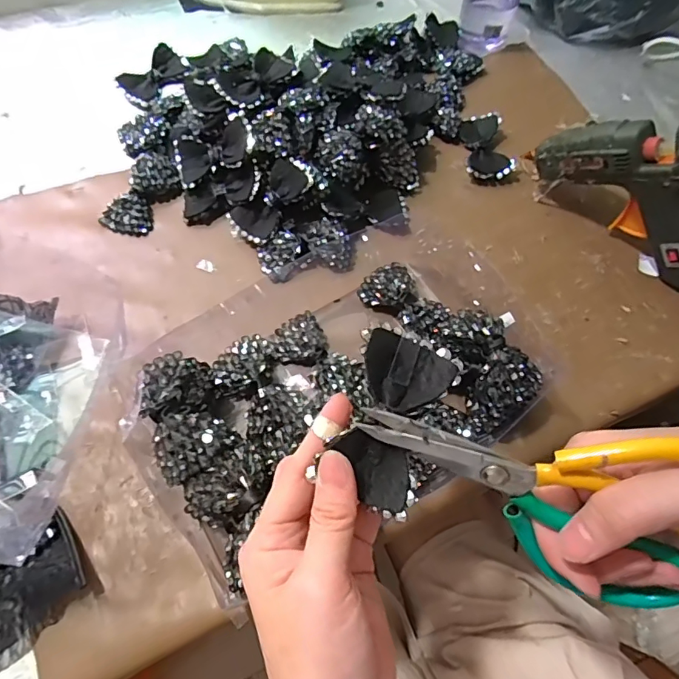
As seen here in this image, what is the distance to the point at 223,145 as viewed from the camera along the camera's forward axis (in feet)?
1.572

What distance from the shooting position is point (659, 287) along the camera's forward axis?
0.467 m

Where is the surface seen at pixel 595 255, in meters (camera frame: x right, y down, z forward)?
(0.261, -0.086, 0.482)

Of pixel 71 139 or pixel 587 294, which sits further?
pixel 71 139

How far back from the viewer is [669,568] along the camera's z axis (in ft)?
0.737

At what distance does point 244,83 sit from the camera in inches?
19.38

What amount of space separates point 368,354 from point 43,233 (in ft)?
1.346

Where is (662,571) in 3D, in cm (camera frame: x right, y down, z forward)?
(15.4, 11.1, 22.5)

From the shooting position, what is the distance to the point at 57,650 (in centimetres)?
32.2

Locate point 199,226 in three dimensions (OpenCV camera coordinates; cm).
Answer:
(-14.5, -11.7, 48.8)

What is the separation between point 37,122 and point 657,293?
2.283 feet

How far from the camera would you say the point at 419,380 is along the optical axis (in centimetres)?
24.8

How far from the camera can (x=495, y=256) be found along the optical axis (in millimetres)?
480

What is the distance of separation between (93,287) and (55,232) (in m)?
0.087

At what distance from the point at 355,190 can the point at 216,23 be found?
0.366 m

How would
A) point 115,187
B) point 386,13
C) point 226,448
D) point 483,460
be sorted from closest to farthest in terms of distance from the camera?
point 483,460 → point 226,448 → point 115,187 → point 386,13

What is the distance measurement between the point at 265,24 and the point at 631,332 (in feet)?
1.977

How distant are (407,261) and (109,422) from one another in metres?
0.308

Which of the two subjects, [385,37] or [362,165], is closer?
[362,165]

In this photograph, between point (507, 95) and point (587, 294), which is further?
point (507, 95)

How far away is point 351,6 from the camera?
66.6cm

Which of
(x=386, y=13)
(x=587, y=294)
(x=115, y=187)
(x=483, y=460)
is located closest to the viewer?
(x=483, y=460)

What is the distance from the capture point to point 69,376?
39.0 centimetres
